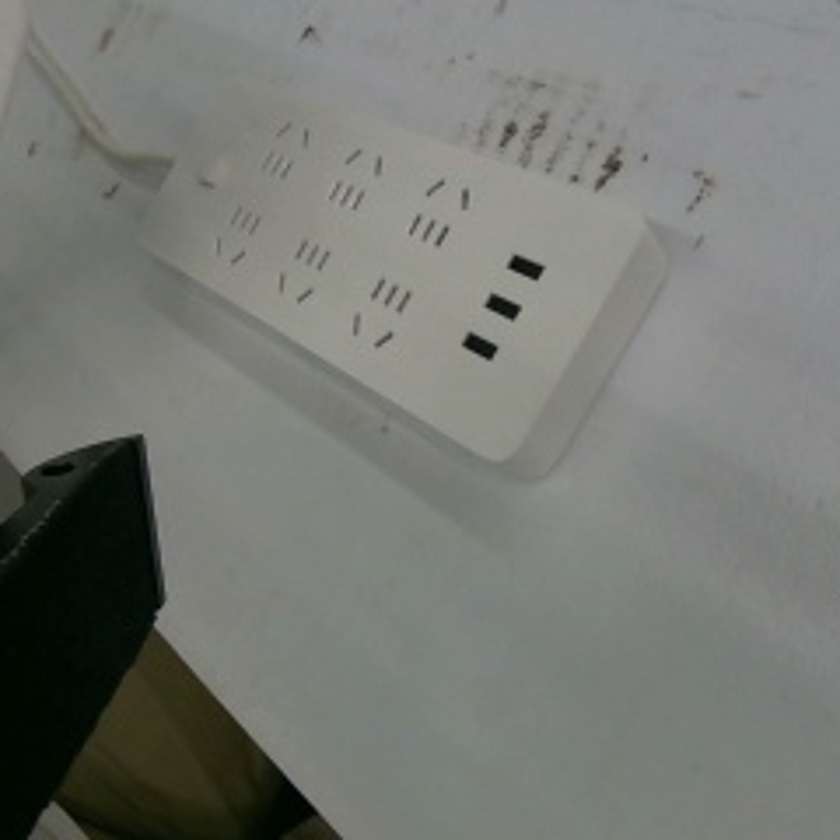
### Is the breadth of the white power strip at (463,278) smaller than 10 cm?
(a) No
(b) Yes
(b) Yes

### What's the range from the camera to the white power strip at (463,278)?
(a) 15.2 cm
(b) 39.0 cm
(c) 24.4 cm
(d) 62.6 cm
(c) 24.4 cm

